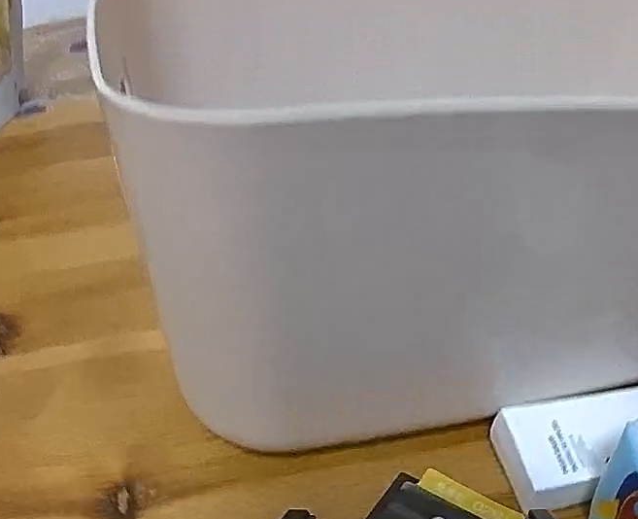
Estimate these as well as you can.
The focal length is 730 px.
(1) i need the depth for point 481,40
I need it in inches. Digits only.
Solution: 13.8
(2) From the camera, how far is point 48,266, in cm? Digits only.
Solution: 30.4
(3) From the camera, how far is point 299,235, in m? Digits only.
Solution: 0.155
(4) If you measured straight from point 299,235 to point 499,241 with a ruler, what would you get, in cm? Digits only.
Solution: 4.7
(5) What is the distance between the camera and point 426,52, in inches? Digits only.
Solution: 13.7
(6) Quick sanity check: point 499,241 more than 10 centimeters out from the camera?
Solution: Yes
